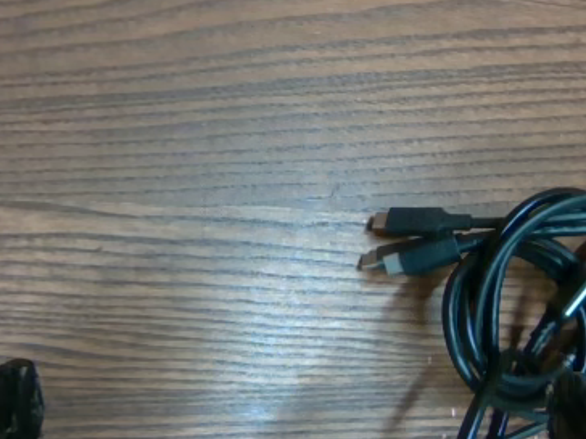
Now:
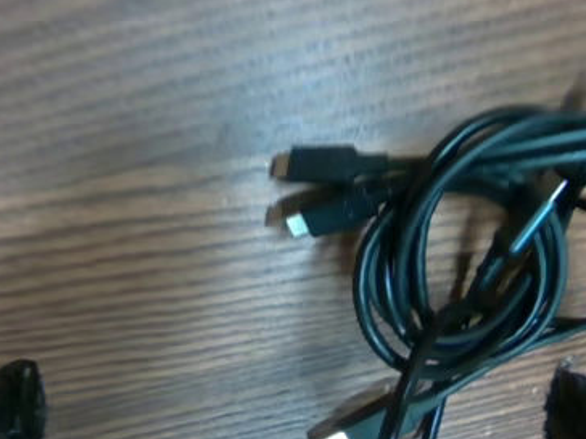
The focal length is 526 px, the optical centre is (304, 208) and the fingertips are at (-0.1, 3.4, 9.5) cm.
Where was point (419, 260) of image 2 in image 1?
[494, 305]
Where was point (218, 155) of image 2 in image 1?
[328, 207]
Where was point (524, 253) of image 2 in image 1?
[573, 321]
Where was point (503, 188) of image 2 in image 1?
[557, 265]
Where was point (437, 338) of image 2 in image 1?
[502, 374]
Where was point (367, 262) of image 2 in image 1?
[453, 300]
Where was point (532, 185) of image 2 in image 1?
[581, 263]
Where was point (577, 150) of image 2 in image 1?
out of view
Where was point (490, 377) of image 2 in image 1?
out of view
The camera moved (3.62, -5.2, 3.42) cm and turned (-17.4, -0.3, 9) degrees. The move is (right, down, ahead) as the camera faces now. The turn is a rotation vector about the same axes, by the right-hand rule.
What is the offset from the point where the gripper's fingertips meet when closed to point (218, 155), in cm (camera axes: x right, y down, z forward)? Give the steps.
In image 1: (328, 207)
Lens distortion: small
Without the rotation = (328, 207) rotated by (17.4, 0.3, -9) degrees = (319, 38)
Disparity in y = 38 − 155 = -117 px
Pixels from centre = 38 − 208 = -170 px
Depth = (focal length × move down − pixels from centre × move ahead) / disparity = (526 × (-5.2) − (-170) × 3.42) / (-117) = (-2735.2 − (-581.4)) / (-117) = -2153.8 / (-117) = 18.4 cm
Right of the camera = (x − centre x) × depth / focal length = (218 − 304) × 18.4 / 526 = -3.0 cm
Down from the camera = (y − centre y) × depth / focal length = (155 − 208) × 18.4 / 526 = -1.9 cm
From the fingertips = (right, down, depth) − fingertips = (-3.0, -1.9, 18.4) − (-0.1, 3.4, 9.5) = (-2.9, -5.3, 8.9) cm
If I closed now, would that point be between the fingertips? no
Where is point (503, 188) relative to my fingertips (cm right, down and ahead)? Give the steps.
In image 1: (557, 265)
Lens distortion: small
Without the rotation = (557, 265) rotated by (17.4, 0.3, -9) degrees = (560, 62)
Disparity in y = 62 − 188 = -126 px
Pixels from centre = 62 − 208 = -146 px
Depth = (focal length × move down − pixels from centre × move ahead) / disparity = (526 × (-5.2) − (-146) × 3.42) / (-126) = (-2735.2 − (-499.32)) / (-126) = -2235.88 / (-126) = 17.7 cm
Right of the camera = (x − centre x) × depth / focal length = (503 − 304) × 17.7 / 526 = 6.7 cm
Down from the camera = (y − centre y) × depth / focal length = (188 − 208) × 17.7 / 526 = -0.7 cm
From the fingertips = (right, down, depth) − fingertips = (6.7, -0.7, 17.7) − (-0.1, 3.4, 9.5) = (6.8, -4.1, 8.2) cm
If I closed now, would that point be between the fingertips? no
